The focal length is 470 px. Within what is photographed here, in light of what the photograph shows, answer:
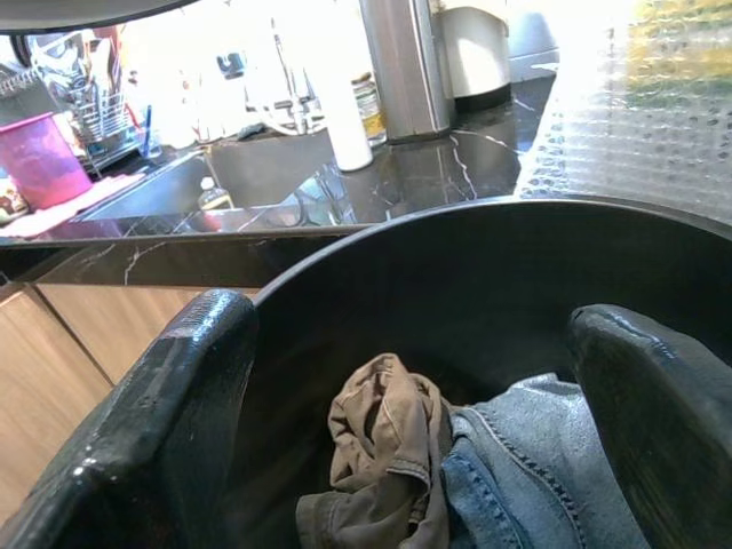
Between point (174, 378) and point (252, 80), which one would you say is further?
point (252, 80)

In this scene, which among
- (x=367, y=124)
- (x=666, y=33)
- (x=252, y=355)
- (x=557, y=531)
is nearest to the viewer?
(x=252, y=355)

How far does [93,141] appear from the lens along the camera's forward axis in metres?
1.139

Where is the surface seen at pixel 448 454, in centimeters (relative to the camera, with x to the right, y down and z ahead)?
(5.0, 11.7, 29.9)

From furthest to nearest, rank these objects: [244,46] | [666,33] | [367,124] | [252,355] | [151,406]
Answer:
[244,46], [367,124], [666,33], [252,355], [151,406]

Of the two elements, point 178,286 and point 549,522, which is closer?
point 549,522

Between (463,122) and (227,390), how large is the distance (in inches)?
29.58

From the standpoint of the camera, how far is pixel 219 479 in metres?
0.078

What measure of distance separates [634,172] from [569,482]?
20.6 cm

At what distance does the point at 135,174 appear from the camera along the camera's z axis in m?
1.056

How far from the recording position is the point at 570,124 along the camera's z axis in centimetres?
27.2

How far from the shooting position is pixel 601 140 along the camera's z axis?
0.268 metres

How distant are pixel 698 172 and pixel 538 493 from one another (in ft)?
0.702

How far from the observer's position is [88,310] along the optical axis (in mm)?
921

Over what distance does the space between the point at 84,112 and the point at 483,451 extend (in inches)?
48.95

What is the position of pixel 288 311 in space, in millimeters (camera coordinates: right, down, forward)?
(-50, 22, 276)

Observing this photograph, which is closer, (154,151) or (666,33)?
(666,33)

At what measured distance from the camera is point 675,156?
25.2cm

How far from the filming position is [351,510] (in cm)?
28.4

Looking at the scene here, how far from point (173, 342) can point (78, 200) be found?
3.750 feet

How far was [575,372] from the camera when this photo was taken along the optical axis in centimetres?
10.0

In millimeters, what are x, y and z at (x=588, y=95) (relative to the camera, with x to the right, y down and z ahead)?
(122, -102, 255)
